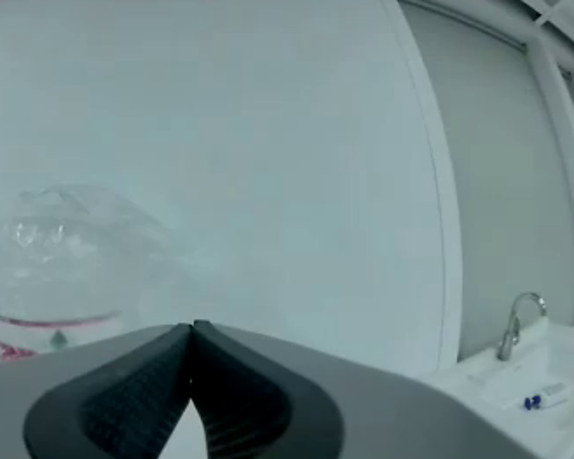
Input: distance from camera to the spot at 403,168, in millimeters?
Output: about 911 mm
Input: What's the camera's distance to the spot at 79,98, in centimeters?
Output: about 59.1 cm
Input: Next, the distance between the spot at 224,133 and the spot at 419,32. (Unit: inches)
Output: about 55.7 in
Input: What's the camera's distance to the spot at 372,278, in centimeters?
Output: about 84.4 cm
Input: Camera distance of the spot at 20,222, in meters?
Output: about 0.290 m
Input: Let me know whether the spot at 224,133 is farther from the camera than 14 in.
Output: yes
